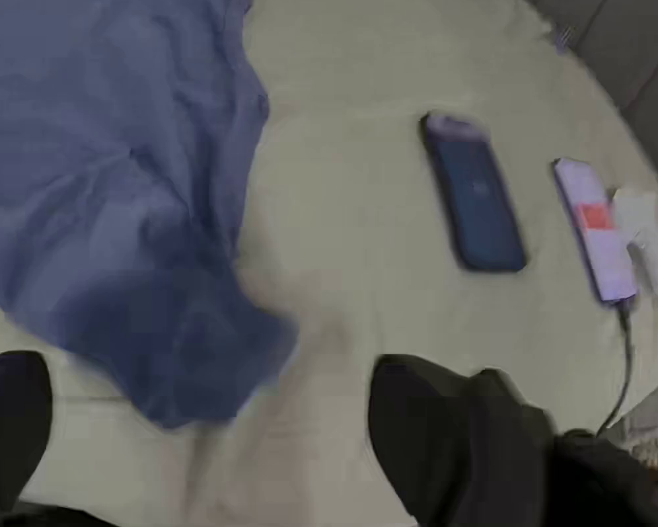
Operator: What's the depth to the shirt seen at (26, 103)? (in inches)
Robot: 7.2 inches
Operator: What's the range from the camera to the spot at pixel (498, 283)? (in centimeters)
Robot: 28.1 centimeters
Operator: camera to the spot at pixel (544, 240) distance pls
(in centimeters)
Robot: 31.8 centimeters
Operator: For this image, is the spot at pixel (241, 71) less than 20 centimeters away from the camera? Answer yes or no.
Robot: No
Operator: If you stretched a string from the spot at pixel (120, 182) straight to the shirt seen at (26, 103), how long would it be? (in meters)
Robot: 0.108 meters
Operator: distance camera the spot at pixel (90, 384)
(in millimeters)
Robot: 159 millimeters
